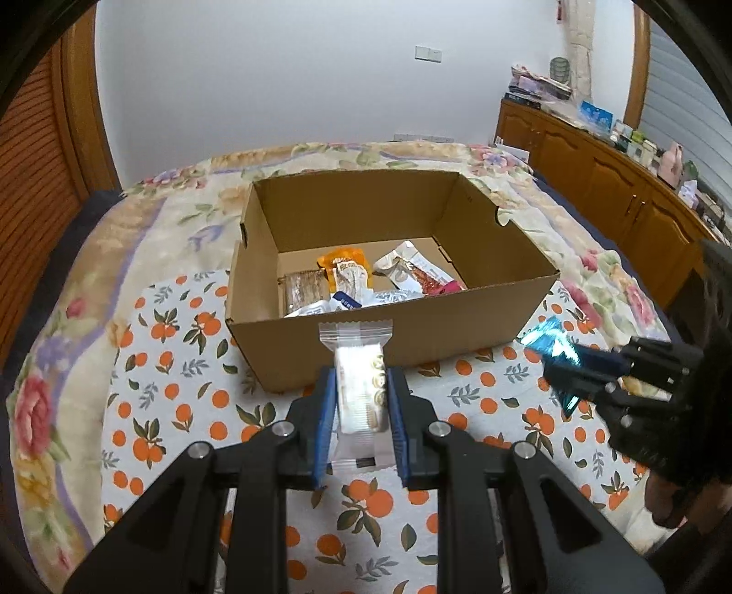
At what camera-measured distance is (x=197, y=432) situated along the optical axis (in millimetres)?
230

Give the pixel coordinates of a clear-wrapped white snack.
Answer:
[359, 384]

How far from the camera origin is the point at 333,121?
1.397m

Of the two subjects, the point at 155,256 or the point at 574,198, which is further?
the point at 574,198

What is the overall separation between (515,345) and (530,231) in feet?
1.254

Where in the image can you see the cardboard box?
(394, 338)

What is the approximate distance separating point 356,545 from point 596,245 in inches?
33.63

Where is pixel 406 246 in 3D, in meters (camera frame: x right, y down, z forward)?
(0.064, -0.085, 0.406)

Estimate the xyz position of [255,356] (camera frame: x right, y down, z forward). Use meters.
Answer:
(-0.086, 0.042, 0.211)

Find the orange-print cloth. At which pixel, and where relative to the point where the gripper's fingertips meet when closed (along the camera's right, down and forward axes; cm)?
(183, 366), offset (-21.3, 4.0, 14.8)

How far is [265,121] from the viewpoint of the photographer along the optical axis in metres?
1.284

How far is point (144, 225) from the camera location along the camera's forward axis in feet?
1.574

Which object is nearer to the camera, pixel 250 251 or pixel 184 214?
pixel 250 251

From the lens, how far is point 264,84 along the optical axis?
1114 mm

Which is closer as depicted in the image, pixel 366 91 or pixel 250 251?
pixel 250 251

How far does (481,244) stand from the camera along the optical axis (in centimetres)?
35.4

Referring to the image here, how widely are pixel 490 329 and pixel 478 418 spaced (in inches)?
3.79

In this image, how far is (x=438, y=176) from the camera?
38.2cm

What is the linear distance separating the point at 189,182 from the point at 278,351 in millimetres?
716

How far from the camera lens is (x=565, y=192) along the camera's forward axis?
3.860 feet
